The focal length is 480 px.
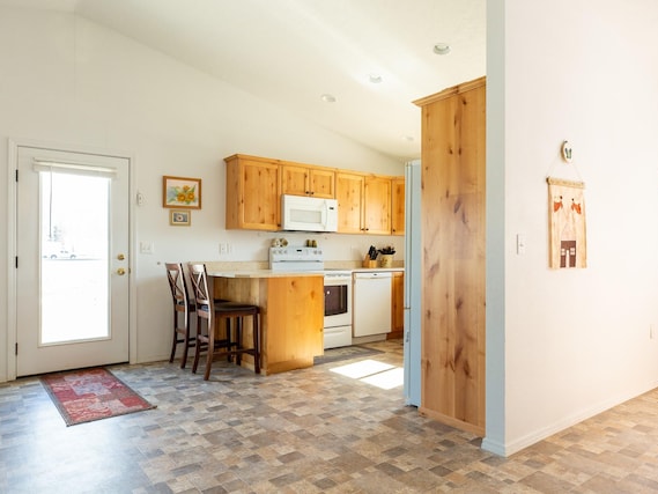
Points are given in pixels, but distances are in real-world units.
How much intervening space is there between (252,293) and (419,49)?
251 cm

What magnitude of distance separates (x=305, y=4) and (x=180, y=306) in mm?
2877

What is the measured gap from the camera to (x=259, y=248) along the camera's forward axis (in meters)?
5.43

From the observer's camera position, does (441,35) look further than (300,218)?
No

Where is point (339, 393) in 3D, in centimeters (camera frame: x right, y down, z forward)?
(8, 110, 358)

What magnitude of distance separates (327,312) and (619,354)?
284 cm

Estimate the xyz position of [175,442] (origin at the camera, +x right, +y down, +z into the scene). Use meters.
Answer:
(-0.85, 1.08, 2.66)

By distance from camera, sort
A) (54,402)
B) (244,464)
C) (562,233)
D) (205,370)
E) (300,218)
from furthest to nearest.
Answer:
1. (300,218)
2. (205,370)
3. (54,402)
4. (562,233)
5. (244,464)

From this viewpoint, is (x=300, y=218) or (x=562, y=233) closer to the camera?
(x=562, y=233)

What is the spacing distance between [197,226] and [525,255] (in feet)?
11.3

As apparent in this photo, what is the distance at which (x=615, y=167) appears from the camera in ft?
10.9

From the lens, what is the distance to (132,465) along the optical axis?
2380 mm

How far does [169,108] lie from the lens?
486 centimetres

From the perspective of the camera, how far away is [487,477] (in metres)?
2.21

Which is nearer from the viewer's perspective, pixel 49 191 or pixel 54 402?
pixel 54 402

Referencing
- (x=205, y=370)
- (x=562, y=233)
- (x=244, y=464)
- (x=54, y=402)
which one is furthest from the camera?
(x=205, y=370)

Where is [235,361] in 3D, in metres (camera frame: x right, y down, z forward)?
(-0.89, 1.09, 4.57)

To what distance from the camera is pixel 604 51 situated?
10.4ft

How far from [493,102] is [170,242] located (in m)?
3.47

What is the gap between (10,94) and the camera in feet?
13.4

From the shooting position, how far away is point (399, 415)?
3.08m

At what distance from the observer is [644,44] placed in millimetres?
3367

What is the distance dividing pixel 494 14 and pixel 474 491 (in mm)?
2356
